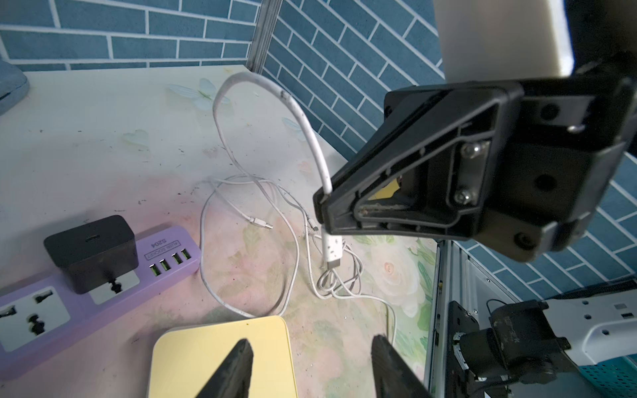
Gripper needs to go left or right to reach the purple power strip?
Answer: Left.
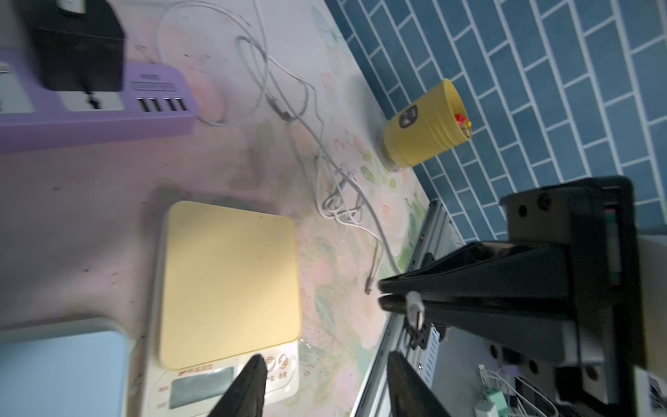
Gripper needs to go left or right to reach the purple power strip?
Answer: Left.
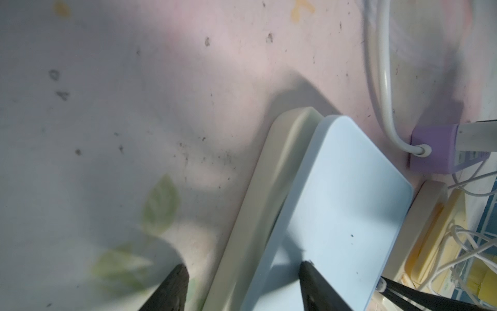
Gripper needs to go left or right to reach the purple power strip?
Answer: Right.
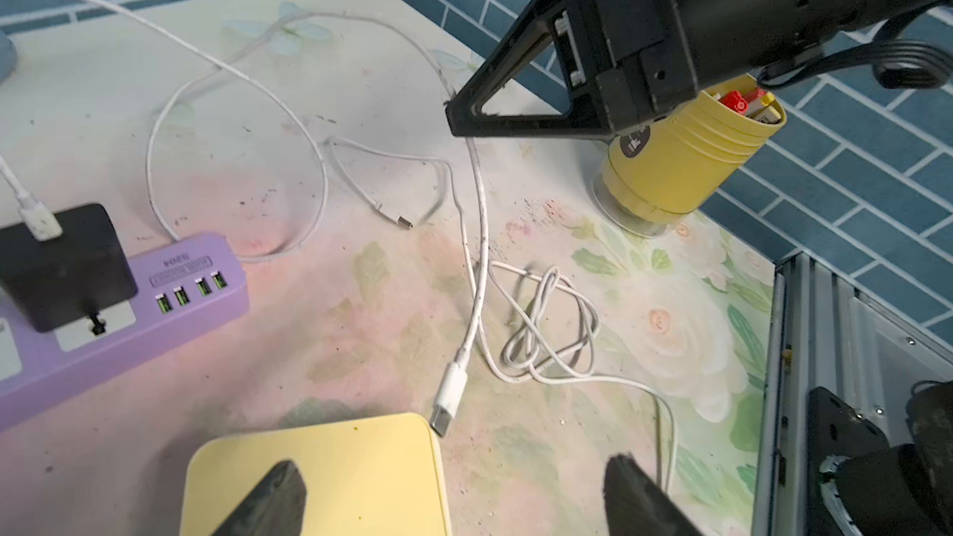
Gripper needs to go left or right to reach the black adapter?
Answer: Left.
